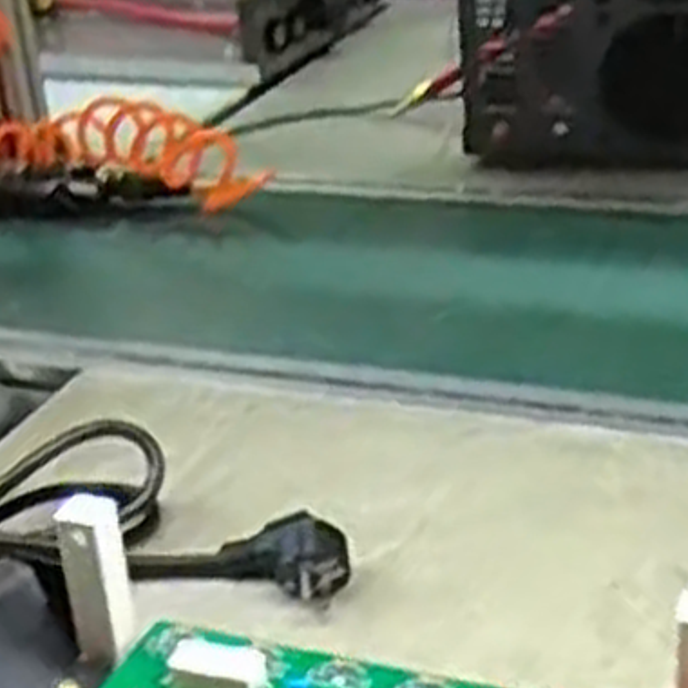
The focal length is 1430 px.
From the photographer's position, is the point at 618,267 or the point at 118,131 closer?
the point at 618,267

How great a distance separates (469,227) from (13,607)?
797mm

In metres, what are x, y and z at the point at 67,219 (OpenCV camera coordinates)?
(-0.242, -0.109, 1.256)

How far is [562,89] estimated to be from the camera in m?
1.22

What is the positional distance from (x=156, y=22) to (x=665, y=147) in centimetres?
88.0

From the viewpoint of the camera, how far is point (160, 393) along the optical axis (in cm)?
92.6

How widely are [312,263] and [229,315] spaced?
0.302 feet

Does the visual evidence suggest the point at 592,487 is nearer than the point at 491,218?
Yes

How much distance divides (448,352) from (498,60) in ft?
1.26

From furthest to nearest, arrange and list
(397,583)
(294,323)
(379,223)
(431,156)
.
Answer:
(431,156) > (379,223) > (294,323) > (397,583)

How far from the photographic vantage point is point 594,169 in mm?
1237

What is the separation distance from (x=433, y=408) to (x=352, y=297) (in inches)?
6.95

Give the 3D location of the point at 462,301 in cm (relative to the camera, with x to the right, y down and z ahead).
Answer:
(8.5, -3.1, 102.6)

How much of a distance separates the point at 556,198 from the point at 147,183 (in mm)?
353

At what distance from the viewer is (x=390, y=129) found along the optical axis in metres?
1.30

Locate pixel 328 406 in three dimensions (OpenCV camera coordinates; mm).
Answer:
(-10, 39, 917)

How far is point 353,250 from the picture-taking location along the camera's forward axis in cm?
112.5

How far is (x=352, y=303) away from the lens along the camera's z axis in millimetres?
1044

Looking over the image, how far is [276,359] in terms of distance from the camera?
982 mm

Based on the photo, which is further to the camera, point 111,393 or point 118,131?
point 118,131

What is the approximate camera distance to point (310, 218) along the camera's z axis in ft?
3.89

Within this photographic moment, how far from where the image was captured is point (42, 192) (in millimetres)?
1268

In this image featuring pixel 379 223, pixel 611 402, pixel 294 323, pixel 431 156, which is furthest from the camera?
pixel 431 156
